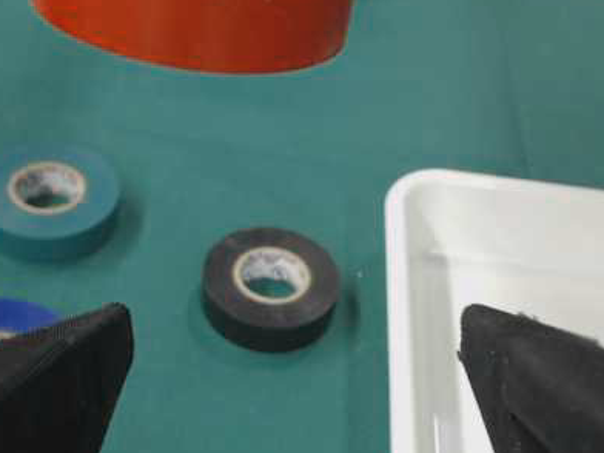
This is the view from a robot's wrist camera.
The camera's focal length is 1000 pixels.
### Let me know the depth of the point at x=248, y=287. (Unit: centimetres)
48.6 cm

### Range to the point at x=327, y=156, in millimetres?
571 mm

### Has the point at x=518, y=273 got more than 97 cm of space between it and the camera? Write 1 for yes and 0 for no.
0

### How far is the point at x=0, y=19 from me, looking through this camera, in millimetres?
625 mm

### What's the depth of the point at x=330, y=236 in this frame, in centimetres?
52.4 cm

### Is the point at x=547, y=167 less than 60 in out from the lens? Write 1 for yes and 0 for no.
1

